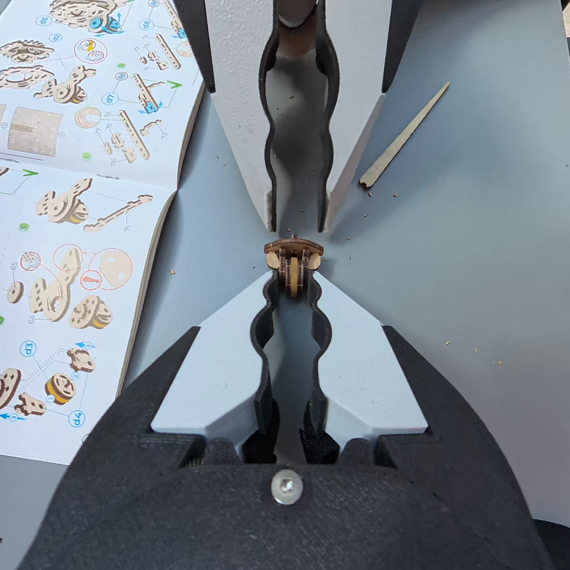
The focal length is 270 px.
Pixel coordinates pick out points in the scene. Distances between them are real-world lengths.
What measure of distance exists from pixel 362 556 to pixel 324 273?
0.129 metres

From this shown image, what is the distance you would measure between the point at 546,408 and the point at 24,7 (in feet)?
1.352

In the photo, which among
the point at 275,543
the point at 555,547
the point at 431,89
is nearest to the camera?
the point at 275,543

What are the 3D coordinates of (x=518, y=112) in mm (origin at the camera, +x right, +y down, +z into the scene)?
(163, -119, 188)

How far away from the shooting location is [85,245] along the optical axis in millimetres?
148

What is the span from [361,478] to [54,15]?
0.314 meters

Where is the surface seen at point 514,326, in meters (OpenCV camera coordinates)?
(0.134, 0.025, 0.151)

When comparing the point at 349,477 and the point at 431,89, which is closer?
the point at 349,477

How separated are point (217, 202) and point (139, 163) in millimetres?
51

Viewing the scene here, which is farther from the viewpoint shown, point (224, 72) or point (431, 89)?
point (431, 89)

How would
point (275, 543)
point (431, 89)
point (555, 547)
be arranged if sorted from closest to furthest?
point (275, 543) < point (555, 547) < point (431, 89)

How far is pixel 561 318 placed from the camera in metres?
0.152

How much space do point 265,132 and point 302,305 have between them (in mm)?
86

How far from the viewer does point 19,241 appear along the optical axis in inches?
5.83

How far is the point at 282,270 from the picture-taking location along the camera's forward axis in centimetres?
14.1

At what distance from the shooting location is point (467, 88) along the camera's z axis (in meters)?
0.193

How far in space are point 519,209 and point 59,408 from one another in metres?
0.286

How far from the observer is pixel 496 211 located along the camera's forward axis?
16.9cm

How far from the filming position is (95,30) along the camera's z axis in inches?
7.75

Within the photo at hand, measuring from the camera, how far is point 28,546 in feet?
0.402

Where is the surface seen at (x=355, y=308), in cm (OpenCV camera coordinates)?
(2.8, 1.0, 10.3)

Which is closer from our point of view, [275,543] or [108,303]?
[275,543]

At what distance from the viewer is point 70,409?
0.135m
